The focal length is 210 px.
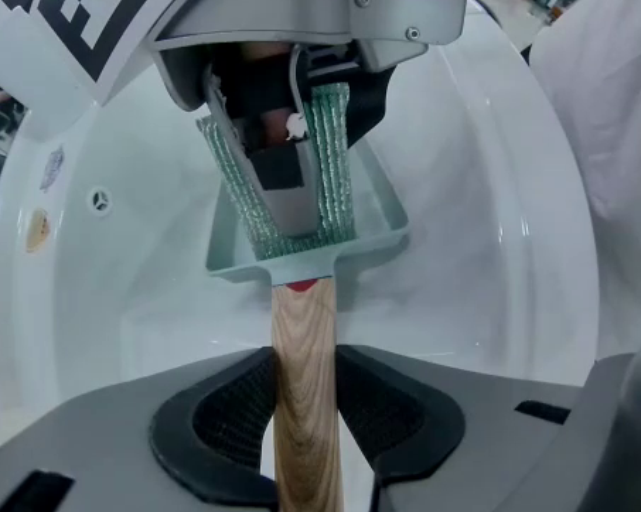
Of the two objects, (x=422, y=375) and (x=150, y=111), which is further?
(x=150, y=111)

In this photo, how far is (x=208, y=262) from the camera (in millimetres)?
140

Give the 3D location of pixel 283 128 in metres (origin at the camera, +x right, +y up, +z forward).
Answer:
(-0.014, 0.050, 0.075)

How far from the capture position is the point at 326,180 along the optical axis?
0.388 ft

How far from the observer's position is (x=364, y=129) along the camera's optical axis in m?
0.122

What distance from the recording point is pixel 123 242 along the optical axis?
154 mm

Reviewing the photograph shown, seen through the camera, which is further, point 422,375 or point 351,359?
point 351,359

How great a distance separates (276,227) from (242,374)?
0.089m

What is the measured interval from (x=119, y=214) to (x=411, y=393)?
244 millimetres

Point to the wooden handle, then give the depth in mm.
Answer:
[303,348], 105 mm

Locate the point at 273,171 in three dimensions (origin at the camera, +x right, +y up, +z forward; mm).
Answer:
(-19, 36, 85)

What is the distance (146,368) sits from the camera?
0.440 feet

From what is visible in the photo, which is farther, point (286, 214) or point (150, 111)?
point (150, 111)

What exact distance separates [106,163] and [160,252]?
0.106 meters

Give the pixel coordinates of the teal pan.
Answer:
[384,219]

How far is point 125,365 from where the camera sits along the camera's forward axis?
5.31 inches

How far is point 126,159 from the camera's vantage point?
147 millimetres

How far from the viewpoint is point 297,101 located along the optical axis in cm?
6.7

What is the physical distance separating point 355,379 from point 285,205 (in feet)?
0.287
